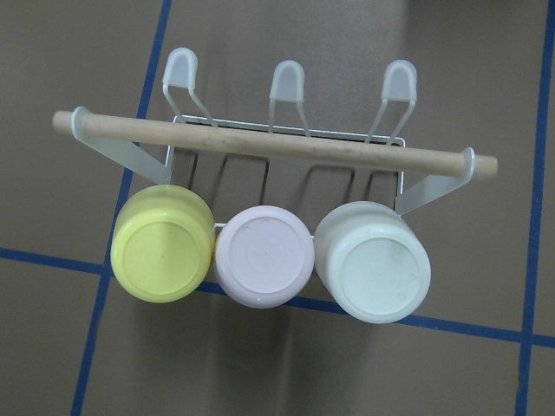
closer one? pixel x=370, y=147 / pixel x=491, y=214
pixel x=370, y=147
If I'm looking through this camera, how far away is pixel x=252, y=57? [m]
0.417
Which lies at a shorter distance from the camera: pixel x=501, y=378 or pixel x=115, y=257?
pixel x=115, y=257
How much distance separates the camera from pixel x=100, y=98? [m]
0.419
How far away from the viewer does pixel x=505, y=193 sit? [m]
0.385
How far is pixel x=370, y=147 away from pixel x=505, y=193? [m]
0.236
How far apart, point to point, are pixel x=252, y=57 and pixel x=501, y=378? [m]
0.389
